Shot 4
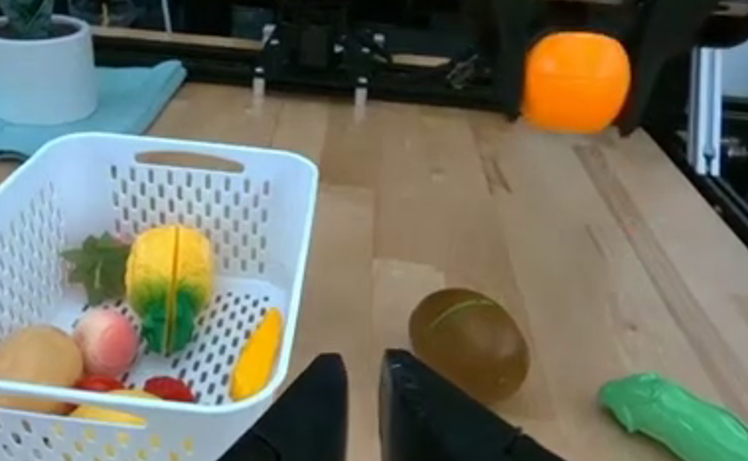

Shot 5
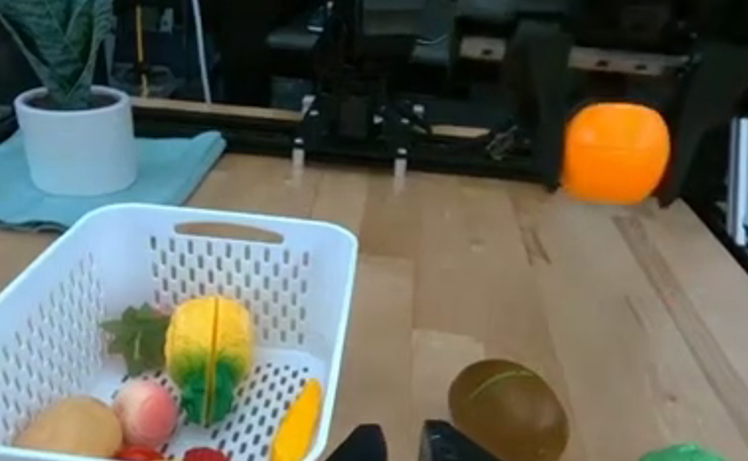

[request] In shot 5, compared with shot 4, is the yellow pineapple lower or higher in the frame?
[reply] lower
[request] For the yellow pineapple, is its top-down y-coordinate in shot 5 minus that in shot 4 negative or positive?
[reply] positive
